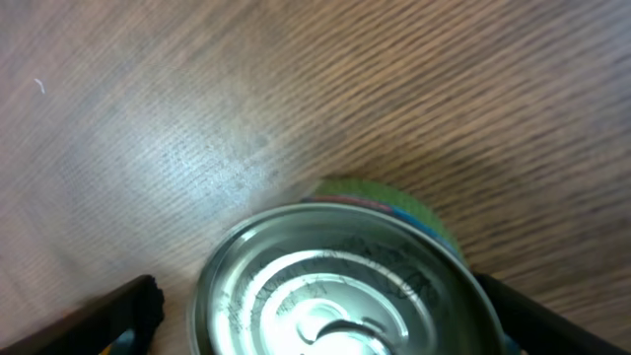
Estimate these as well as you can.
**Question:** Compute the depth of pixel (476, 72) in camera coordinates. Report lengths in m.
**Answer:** 0.086 m.

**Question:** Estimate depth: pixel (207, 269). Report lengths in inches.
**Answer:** 3.3 in.

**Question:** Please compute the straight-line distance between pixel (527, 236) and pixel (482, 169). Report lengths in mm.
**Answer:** 23 mm.

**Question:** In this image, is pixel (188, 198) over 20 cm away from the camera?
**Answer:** Nope.

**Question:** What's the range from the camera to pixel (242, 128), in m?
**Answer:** 0.106 m.

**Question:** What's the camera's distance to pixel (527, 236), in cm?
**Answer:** 9.0 cm.

